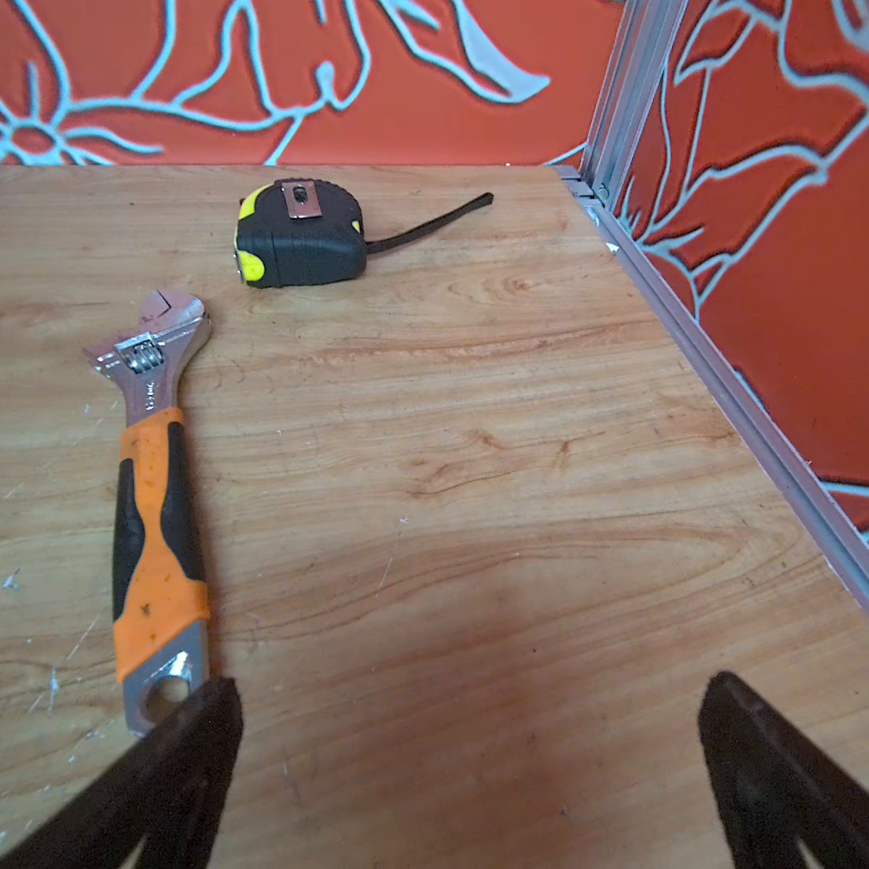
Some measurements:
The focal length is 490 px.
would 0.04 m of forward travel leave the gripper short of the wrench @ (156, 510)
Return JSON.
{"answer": true}
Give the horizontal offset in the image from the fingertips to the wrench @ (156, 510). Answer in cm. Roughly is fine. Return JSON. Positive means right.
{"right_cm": -12}
